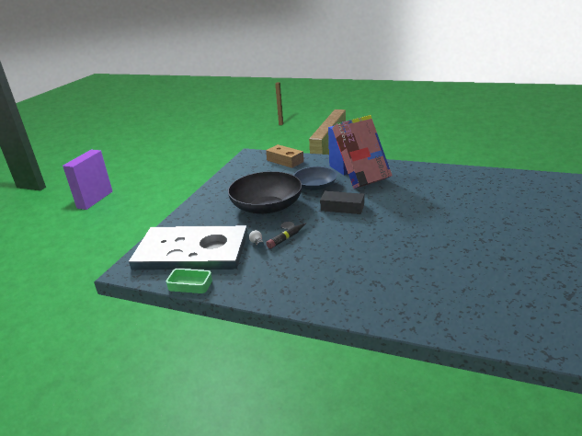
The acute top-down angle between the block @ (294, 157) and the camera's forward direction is 46 degrees.
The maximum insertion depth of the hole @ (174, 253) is 3 mm.
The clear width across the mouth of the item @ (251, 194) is 147 mm.
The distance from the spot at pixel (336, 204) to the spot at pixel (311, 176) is 167 mm.
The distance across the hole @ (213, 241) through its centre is 50 mm.
